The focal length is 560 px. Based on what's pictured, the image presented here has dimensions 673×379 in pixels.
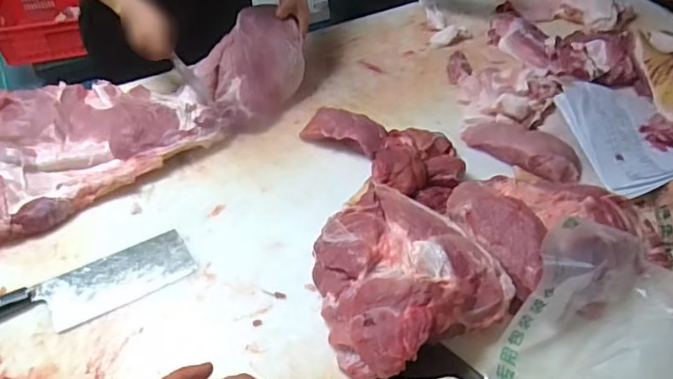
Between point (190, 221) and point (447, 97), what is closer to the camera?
point (190, 221)

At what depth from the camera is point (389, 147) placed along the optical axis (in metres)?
1.03

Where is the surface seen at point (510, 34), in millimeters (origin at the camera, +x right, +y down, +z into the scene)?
(446, -397, 1432)

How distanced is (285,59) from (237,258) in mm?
485

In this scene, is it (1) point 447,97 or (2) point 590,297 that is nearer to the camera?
(2) point 590,297

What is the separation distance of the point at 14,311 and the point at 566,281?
0.85m

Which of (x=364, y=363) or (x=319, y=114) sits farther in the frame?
(x=319, y=114)

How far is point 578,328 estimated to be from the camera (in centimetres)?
87.4

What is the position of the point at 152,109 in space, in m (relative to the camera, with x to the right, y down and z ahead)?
(-0.372, -0.162, 1.127)

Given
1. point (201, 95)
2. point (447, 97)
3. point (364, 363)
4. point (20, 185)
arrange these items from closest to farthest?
1. point (364, 363)
2. point (20, 185)
3. point (201, 95)
4. point (447, 97)

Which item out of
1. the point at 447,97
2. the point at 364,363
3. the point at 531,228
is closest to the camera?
the point at 364,363

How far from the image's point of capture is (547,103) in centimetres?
123.1

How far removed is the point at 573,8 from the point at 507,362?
113.3 centimetres

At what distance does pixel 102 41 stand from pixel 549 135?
1.18 m

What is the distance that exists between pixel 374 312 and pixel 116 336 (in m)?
0.40

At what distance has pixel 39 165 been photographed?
105.9 centimetres

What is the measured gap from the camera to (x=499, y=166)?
112.1cm

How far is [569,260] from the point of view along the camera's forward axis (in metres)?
0.85

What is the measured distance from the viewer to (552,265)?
0.82m

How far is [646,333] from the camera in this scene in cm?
82.5

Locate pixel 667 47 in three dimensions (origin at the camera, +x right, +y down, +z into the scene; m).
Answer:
(0.858, -0.368, 1.443)

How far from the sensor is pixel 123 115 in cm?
113.2

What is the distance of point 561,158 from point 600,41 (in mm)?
450
